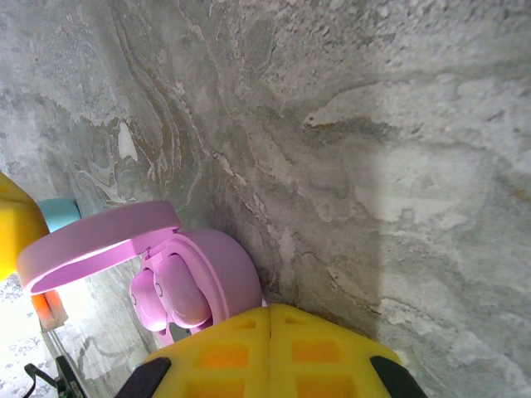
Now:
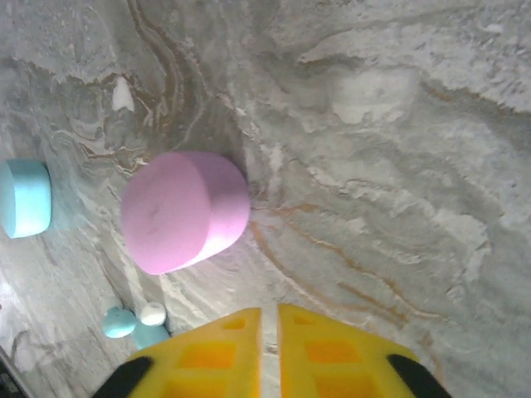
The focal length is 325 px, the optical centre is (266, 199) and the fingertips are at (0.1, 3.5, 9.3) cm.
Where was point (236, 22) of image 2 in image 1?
[227, 66]
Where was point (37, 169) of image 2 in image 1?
[70, 208]
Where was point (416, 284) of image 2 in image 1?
out of view
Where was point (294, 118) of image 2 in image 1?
[305, 200]
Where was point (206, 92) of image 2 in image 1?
[202, 150]
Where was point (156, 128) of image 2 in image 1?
[159, 183]
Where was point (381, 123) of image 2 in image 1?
[429, 227]
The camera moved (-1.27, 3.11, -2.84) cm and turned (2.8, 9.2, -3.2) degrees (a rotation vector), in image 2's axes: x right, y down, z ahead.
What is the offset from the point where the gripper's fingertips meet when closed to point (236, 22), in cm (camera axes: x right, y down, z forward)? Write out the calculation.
Match in image 1: (227, 66)
Lens distortion: small
Corrected for the turn = (227, 66) rotated by (-2.8, -9.2, 3.2) degrees = (181, 77)
Shift in x = 181 - 236 = -55 px
Pixels from centre = 181 - 266 = -85 px
Depth = (focal length * move right - pixels from centre * move ahead) / shift = (325 * (-1.27) - (-85) * (-2.84)) / (-55) = (-412.75 - 241.4) / (-55) = -654.15 / (-55) = 11.9 cm
Right of the camera = (x - centre x) * depth / focal length = (236 - 266) * 11.9 / 325 = -1.1 cm
Down from the camera = (y - centre y) * depth / focal length = (22 - 199) * 11.9 / 325 = -6.5 cm
Offset = (right, down, depth) - fingertips = (-1.1, -6.5, 11.9) - (0.1, 3.5, 9.3) = (-1.2, -10.0, 2.6) cm
Is that point where the fingertips would close? no
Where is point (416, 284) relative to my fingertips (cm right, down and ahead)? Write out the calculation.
Match in image 1: out of view, so can't triangulate
Depth ~ 9.0 cm
Right of the camera = (x - centre x) * depth / focal length = (416 - 266) * 9.0 / 325 = 4.2 cm
Down from the camera = (y - centre y) * depth / focal length = (284 - 199) * 9.0 / 325 = 2.4 cm
Offset = (right, down, depth) - fingertips = (4.2, 2.4, 9.0) - (0.1, 3.5, 9.3) = (4.1, -1.1, -0.3) cm
Is that point where the fingertips would close? maybe
